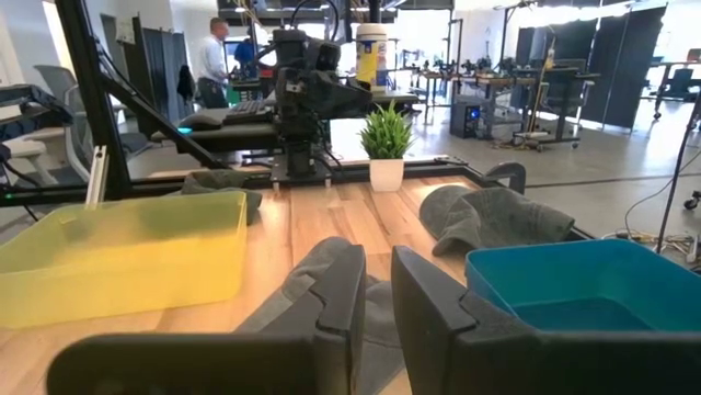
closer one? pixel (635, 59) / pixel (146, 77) pixel (146, 77)
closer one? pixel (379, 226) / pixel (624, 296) pixel (624, 296)
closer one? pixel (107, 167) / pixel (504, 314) pixel (504, 314)
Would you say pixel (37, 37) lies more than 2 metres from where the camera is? yep
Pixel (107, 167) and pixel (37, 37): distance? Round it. 3.99 metres
